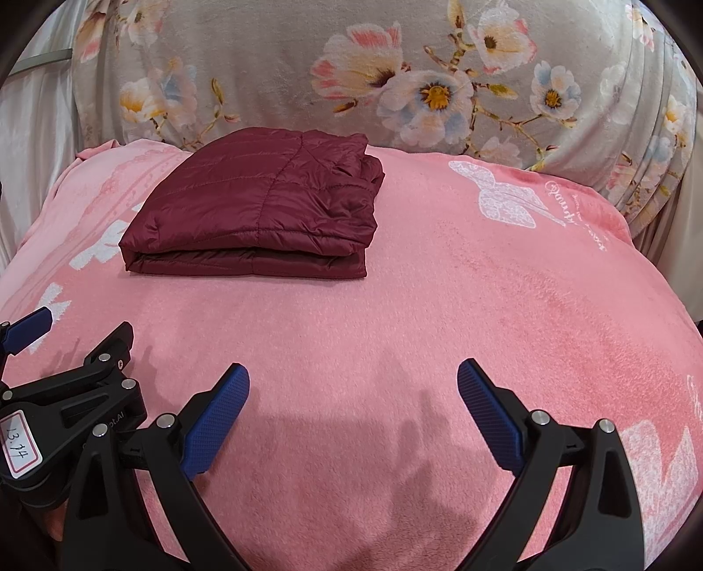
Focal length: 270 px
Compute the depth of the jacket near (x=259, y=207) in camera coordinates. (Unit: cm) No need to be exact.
About 20cm.
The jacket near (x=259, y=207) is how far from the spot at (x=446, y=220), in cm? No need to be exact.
About 24cm.
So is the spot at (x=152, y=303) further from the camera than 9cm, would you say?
Yes.
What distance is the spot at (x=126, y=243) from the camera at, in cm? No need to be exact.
About 19cm.
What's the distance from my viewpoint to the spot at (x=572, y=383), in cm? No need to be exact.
About 15cm.
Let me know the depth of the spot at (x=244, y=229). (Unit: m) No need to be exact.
About 0.20m.
